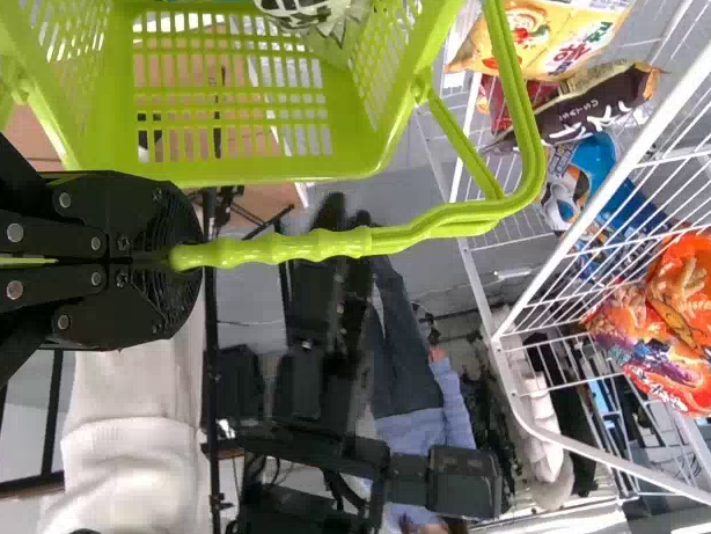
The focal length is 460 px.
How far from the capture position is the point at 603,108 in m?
0.548

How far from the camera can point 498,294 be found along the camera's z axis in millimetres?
3563

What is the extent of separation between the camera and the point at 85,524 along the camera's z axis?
899 mm

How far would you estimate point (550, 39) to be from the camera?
0.475 m

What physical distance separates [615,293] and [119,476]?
1006mm

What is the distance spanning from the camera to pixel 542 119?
1.938 feet

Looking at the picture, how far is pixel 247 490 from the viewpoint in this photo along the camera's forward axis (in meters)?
0.326

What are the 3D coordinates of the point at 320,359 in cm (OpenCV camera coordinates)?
(-2.0, 5.4, 26.5)

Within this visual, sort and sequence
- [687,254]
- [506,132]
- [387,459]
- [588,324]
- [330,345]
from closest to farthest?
[330,345]
[387,459]
[687,254]
[506,132]
[588,324]

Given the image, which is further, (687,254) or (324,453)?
(687,254)

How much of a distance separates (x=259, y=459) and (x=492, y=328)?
0.571 metres

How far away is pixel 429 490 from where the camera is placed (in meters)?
0.295

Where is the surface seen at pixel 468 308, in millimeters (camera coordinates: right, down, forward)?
(959, 354, 3879)

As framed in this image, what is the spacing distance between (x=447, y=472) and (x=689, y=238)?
1.371 ft

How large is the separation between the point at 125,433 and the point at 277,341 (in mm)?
2971

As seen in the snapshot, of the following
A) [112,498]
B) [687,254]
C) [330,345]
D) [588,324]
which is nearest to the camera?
[330,345]

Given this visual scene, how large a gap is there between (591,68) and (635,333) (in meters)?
0.372

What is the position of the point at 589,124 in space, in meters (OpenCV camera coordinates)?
(0.298, -0.181, 0.572)

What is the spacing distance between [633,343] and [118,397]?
1.047 meters

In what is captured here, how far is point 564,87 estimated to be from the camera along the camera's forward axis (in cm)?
57.3

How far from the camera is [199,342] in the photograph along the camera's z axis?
4.050ft

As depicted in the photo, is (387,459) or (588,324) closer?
(387,459)

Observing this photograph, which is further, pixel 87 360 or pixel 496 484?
pixel 87 360
